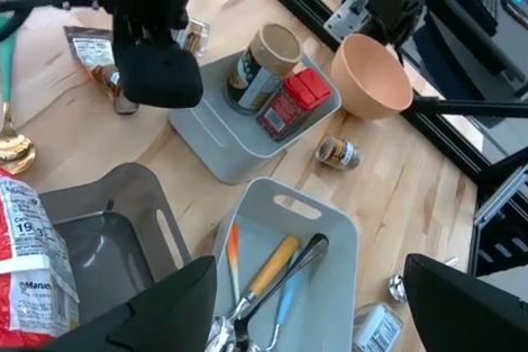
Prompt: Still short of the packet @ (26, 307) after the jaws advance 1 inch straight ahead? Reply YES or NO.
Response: YES

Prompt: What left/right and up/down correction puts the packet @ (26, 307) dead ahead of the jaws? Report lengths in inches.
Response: 5.8 inches to the left, then 2.5 inches down

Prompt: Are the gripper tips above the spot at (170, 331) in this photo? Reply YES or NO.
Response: YES

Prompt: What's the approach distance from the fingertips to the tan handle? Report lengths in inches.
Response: 10.6 inches

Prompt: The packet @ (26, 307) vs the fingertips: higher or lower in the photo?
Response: lower

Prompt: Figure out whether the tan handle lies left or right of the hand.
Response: left

